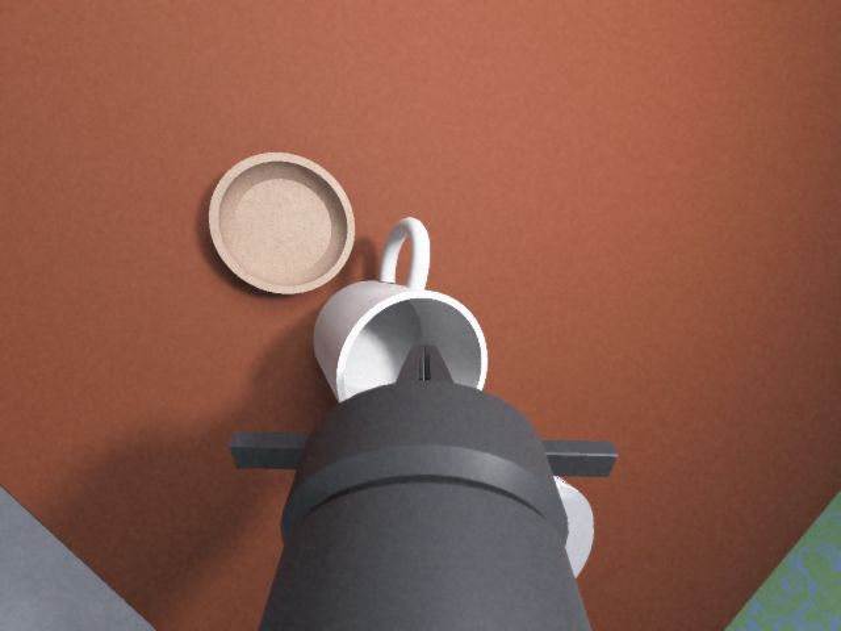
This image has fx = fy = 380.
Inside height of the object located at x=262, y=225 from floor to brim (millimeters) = 14
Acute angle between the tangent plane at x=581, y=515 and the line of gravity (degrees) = 89
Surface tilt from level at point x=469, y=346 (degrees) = 89
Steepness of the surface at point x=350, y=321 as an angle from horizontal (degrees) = 90
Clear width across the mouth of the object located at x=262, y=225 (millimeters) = 71
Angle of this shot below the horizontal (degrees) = 65
